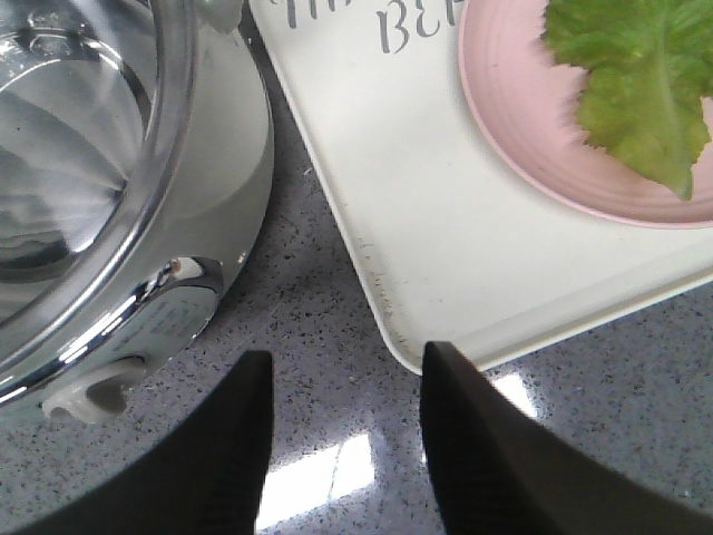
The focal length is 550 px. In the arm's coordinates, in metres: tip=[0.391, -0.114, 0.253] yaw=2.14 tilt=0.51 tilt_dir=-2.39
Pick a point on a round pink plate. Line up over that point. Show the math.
Round pink plate: at (520, 95)
Spot straight below the gripper: (368, 340)
Offset right in the picture ≈ 0.085 m
Offset up in the picture ≈ 0.137 m
Picture right, in the arm's axes = (cos(yaw), sin(yaw)) = (cos(2.14), sin(2.14)) = (-0.539, 0.842)
Picture up, in the arm's axes = (-sin(yaw), cos(yaw)) = (-0.842, -0.539)
Move = offset right · picture right + offset up · picture up = 0.085 · (-0.539, 0.842) + 0.137 · (-0.842, -0.539) = (-0.161, -0.002) m
Target = tip + move = (0.391, -0.114) + (-0.161, -0.002) = (0.230, -0.116) m
Distance to move = √((-0.161)² + (-0.002)²) = 0.161 m
Lined up already (within 0.02 m)? 0.161 ≥ 0.02, so no
